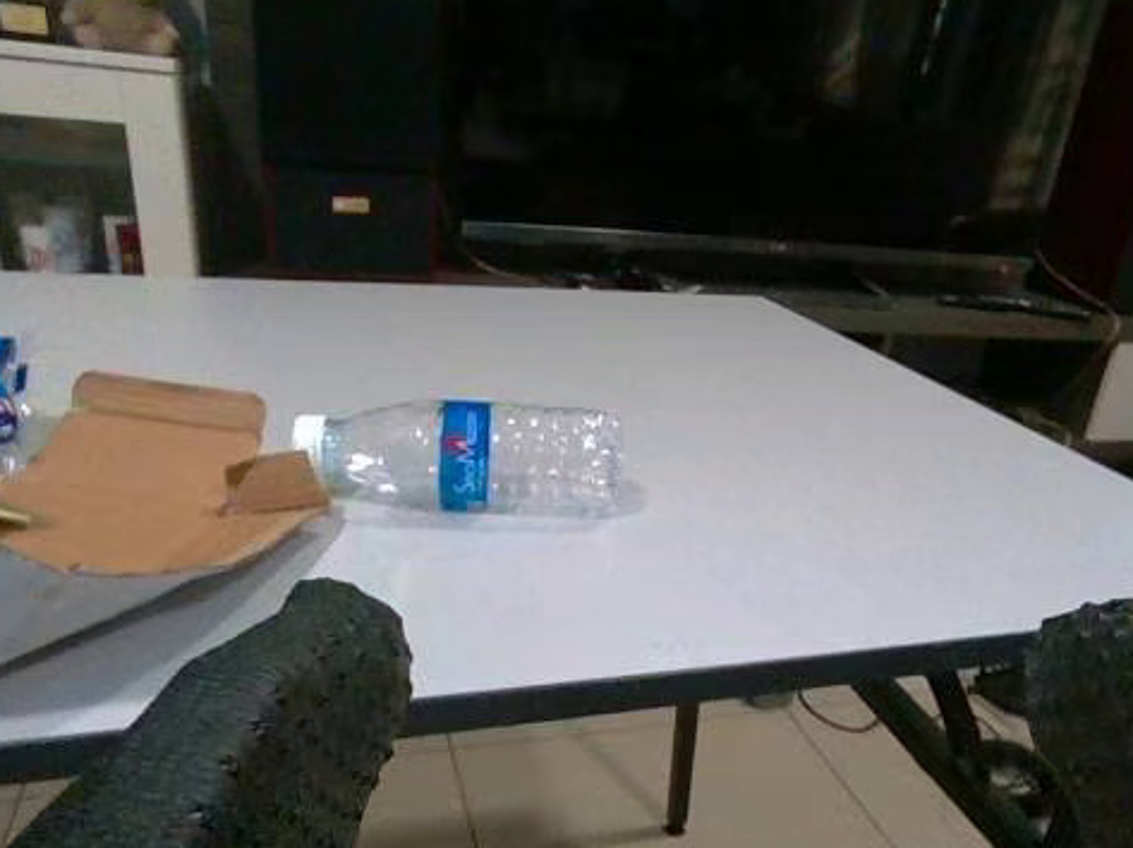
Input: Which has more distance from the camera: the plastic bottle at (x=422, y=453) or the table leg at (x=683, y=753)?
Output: table leg
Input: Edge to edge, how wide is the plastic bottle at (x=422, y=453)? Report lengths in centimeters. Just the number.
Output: 5.1
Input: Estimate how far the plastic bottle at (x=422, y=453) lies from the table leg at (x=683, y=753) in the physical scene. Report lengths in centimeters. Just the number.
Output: 84.7
